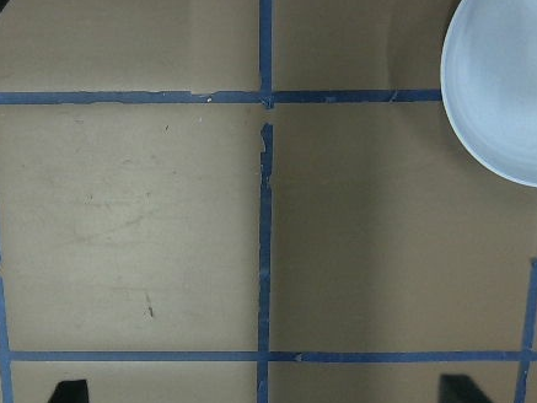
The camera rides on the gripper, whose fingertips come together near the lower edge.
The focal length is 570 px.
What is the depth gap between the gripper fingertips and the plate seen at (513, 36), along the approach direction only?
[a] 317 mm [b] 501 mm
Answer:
[a] 317 mm
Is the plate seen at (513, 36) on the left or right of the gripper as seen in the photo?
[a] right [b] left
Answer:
[a] right
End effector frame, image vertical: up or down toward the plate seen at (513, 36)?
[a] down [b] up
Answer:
[b] up
